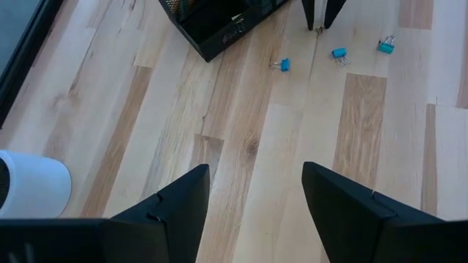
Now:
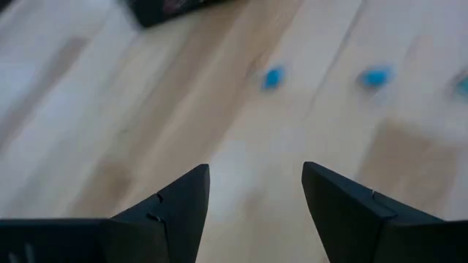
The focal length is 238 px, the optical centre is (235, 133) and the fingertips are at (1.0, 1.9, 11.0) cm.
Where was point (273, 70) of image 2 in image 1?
[283, 60]
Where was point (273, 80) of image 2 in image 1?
[285, 66]
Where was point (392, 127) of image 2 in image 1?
[351, 76]
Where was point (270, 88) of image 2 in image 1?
[284, 70]
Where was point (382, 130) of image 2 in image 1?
[347, 79]
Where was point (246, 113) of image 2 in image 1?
[275, 87]
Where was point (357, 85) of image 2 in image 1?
[330, 60]
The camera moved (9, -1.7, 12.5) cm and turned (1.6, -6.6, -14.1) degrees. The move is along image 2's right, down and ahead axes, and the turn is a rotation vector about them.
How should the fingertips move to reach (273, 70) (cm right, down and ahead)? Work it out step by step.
Same point in image 1: (283, 60)
Lens distortion: small
Without the rotation = (283, 60) rotated by (-1.6, 6.6, 14.1) degrees = (328, 82)
Disparity in x = 328 - 273 = 55 px
Pixels from centre = 328 - 235 = 93 px
Depth = (focal length * move right - pixels from centre * move ahead) / disparity = (238 * 9 - 93 * 12.5) / 55 = (2142 - 1162.5) / 55 = 979.5 / 55 = 17.8 cm
Right of the camera = (x - centre x) * depth / focal length = (273 - 235) * 17.8 / 238 = 2.8 cm
Down from the camera = (y - centre y) * depth / focal length = (70 - 133) * 17.8 / 238 = -4.7 cm
Offset = (right, down, depth) - fingertips = (2.8, -4.7, 17.8) - (1.0, 1.9, 11.0) = (1.8, -6.6, 6.8) cm
If I closed now, would that point be between the fingertips? no
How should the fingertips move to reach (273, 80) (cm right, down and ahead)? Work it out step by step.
Same point in image 1: (285, 66)
Lens distortion: small
Without the rotation = (285, 66) rotated by (-1.6, 6.6, 14.1) degrees = (328, 89)
Disparity in x = 328 - 273 = 55 px
Pixels from centre = 328 - 235 = 93 px
Depth = (focal length * move right - pixels from centre * move ahead) / disparity = (238 * 9 - 93 * 12.5) / 55 = (2142 - 1162.5) / 55 = 979.5 / 55 = 17.8 cm
Right of the camera = (x - centre x) * depth / focal length = (273 - 235) * 17.8 / 238 = 2.8 cm
Down from the camera = (y - centre y) * depth / focal length = (80 - 133) * 17.8 / 238 = -4.0 cm
Offset = (right, down, depth) - fingertips = (2.8, -4.0, 17.8) - (1.0, 1.9, 11.0) = (1.8, -5.9, 6.8) cm
If I closed now, would that point be between the fingertips? no
